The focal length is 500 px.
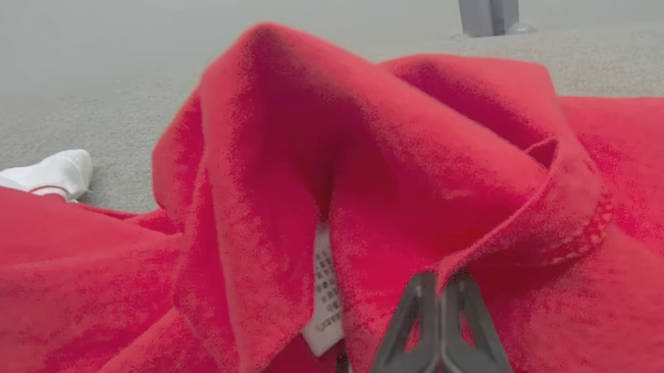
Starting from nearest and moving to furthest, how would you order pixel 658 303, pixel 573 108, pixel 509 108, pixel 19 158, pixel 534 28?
pixel 658 303 → pixel 509 108 → pixel 573 108 → pixel 19 158 → pixel 534 28

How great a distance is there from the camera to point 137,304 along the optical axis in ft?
0.490

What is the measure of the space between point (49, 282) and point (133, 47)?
0.689 metres

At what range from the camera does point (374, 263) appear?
11.7 cm

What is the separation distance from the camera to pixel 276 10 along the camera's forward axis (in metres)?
0.666

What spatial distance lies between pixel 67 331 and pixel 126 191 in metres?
0.122

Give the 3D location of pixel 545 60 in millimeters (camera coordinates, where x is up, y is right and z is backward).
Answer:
(69, 115, -266)

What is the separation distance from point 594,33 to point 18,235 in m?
0.294

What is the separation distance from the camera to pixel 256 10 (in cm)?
67.6

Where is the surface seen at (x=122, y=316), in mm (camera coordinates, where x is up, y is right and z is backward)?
(-36, -57, -149)

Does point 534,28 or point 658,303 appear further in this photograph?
point 534,28

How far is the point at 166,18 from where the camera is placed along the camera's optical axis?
73.0 centimetres

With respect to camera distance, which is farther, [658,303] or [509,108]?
[509,108]

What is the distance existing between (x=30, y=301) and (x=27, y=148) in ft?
0.746

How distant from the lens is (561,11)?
556 millimetres

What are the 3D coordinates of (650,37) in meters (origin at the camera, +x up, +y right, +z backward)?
(0.084, 0.174, -0.260)

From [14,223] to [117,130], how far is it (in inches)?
5.59

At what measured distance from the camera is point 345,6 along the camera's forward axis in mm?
635

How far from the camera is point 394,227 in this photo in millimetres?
117

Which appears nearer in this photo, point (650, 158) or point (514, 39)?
point (650, 158)

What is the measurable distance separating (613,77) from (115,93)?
33.0cm

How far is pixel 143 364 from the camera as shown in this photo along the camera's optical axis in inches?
5.36

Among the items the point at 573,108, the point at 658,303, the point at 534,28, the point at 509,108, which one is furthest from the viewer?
the point at 534,28
